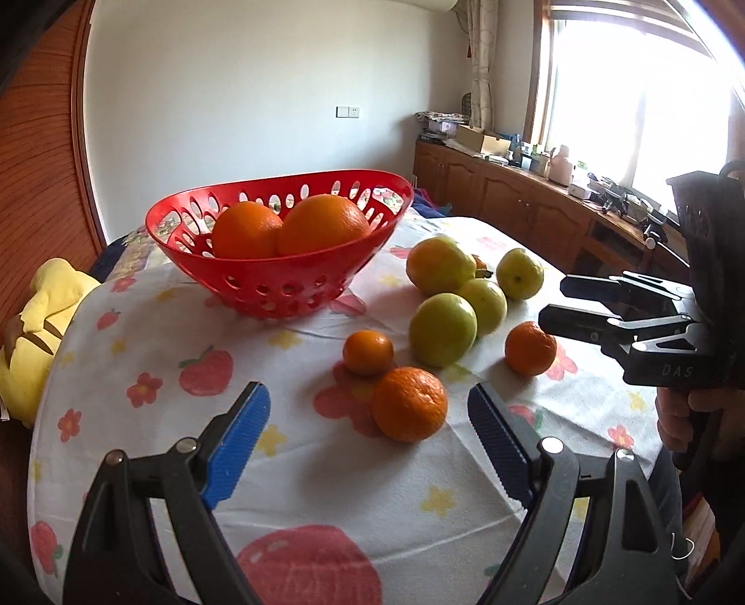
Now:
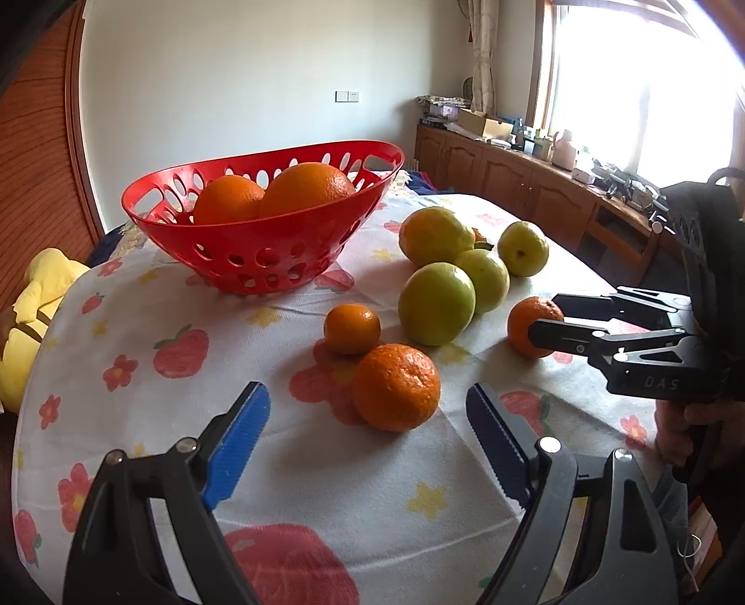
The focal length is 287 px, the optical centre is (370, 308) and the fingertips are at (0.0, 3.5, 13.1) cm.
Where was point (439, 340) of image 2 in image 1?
[444, 362]
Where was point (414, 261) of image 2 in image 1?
[420, 288]
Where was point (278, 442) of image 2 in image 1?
[305, 453]
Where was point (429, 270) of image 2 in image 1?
[436, 300]
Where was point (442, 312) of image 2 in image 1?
[447, 335]
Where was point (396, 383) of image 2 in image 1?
[411, 401]
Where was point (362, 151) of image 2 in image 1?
[371, 181]
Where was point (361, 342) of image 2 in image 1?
[376, 364]
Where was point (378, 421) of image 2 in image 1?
[395, 433]
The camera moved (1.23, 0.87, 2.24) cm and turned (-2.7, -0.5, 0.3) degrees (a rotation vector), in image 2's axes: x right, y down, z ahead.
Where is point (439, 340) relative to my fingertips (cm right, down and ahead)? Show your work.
Match in image 1: (444, 362)
Lens distortion: small
Corrected for the turn = (444, 362) rotated by (2.7, 0.5, -0.3) degrees = (446, 348)
Shift in y = 348 - 340 = 8 px, too small to triangulate
Depth ≈ 18.3 cm
Right of the camera = (x - centre x) · depth / focal length = (439 - 370) · 18.3 / 287 = 4.4 cm
Down from the camera = (y - centre y) · depth / focal length = (340 - 308) · 18.3 / 287 = 2.0 cm
Offset = (right, down, depth) - fingertips = (4.4, 2.0, 18.3) - (0.0, 3.5, 13.1) = (4.4, -1.5, 5.2) cm
Between the fingers? no
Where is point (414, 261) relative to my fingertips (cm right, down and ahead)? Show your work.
Match in image 1: (420, 288)
Lens distortion: too large to triangulate
Depth ≈ 25.0 cm
Right of the camera = (x - centre x) · depth / focal length = (414 - 370) · 25.0 / 287 = 3.8 cm
Down from the camera = (y - centre y) · depth / focal length = (261 - 308) · 25.0 / 287 = -4.1 cm
Offset = (right, down, depth) - fingertips = (3.8, -4.1, 25.0) - (0.0, 3.5, 13.1) = (3.8, -7.6, 11.9) cm
Between the fingers? no
